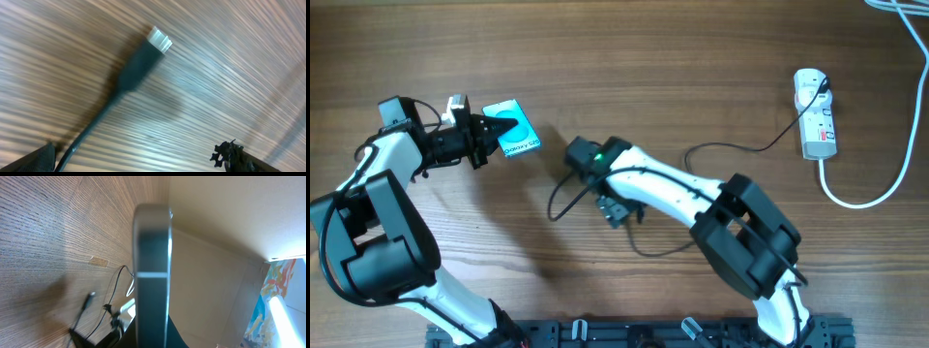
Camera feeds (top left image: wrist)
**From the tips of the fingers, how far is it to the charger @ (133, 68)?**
About 46 millimeters.

